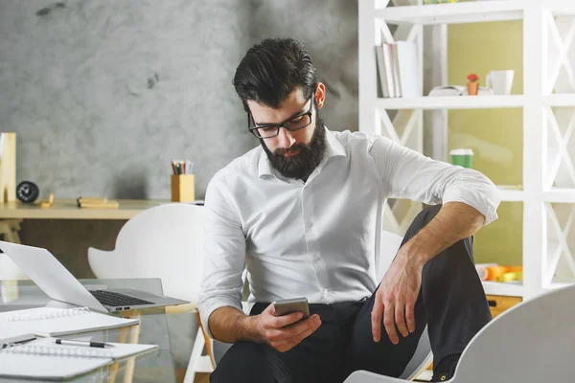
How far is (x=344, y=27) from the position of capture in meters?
3.62

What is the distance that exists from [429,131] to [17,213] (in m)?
1.92

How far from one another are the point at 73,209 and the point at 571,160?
7.23 ft

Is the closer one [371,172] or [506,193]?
[371,172]

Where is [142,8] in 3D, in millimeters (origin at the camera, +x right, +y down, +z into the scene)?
(-756, -956, 3879)

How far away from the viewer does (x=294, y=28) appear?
3680 millimetres

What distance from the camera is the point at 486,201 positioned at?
181 centimetres

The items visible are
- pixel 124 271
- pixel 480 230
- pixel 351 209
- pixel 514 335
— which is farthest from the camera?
pixel 480 230

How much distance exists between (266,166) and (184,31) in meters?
1.96

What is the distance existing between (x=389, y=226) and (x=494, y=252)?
55 centimetres

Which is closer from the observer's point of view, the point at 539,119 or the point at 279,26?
the point at 539,119

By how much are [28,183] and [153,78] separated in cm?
83

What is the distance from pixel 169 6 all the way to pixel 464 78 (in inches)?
60.9

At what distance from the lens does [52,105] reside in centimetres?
400

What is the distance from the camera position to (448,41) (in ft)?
11.4

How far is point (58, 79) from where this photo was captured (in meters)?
3.99

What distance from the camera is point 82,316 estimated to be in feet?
4.59

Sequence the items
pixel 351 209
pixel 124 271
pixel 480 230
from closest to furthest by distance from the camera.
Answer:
pixel 351 209 → pixel 124 271 → pixel 480 230

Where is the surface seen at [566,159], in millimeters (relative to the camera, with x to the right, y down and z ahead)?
(1165, -134, 3107)

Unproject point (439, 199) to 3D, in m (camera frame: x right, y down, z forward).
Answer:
(0.41, 0.02, 2.02)

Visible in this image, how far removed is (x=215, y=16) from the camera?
12.4 feet

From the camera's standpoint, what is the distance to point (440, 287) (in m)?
1.64

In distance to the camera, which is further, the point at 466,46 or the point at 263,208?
the point at 466,46
